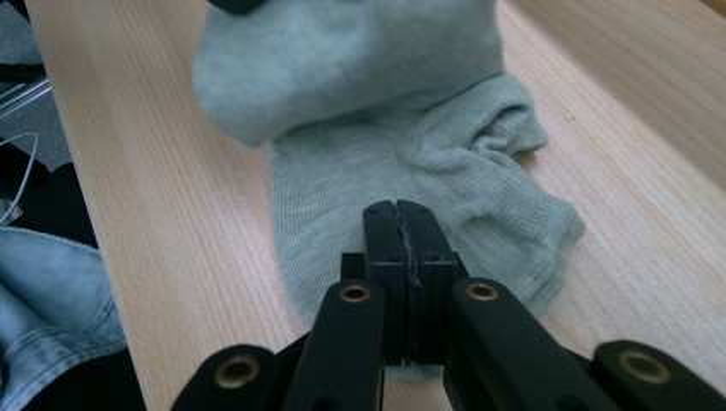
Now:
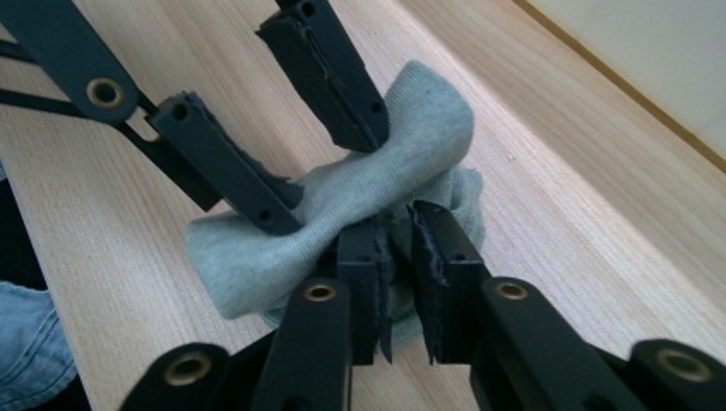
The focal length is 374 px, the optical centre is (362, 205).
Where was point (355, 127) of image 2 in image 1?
moved
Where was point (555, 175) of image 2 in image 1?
[626, 137]
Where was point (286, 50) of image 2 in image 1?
moved
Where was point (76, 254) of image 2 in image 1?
[117, 220]
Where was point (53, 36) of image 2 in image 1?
moved
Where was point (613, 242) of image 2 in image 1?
[701, 219]
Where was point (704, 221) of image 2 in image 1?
out of view
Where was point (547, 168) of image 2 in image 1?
[615, 129]
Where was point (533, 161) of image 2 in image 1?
[598, 121]
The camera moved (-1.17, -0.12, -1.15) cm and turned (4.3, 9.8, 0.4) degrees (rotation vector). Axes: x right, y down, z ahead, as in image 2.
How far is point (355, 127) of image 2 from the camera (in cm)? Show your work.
In image 1: it moved, so can't triangulate
Estimated depth ≈ 8.7 cm
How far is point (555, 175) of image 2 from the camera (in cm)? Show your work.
In image 1: (626, 137)
Lens distortion: small
Corrected for the turn = (626, 137) rotated by (-4.3, -9.8, -0.4) degrees = (537, 169)
Disparity in x = 537 - 555 = -18 px
Pixels from centre = 537 - 362 = 175 px
Depth = (focal length × move right - pixels from centre × move ahead) / disparity = (374 × (-1.17) - 175 × (-1.15)) / (-18) = (-437.58 - (-201.25)) / (-18) = -236.33 / (-18) = 13.1 cm
